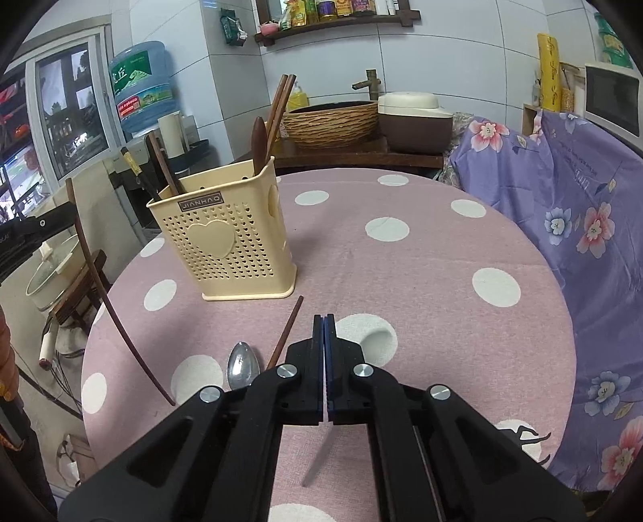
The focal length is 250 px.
Camera distance of the caddy at pixel 224,245? -> 25 cm
Distance of point 531,317 from the lens? -> 21 cm
From the camera, how far is the round pink polka-dot table at pixel 442,256? -> 32 cm
Please tell me the depth of point 127,194 as seen from the camera. -> 85 cm
I'd like the distance from the camera to the steel spoon at pixel 242,367. -> 21 cm
the depth at the loose brown chopstick at pixel 287,333? -> 26 cm
What is the distance between the camera and point 117,242? -> 86 cm
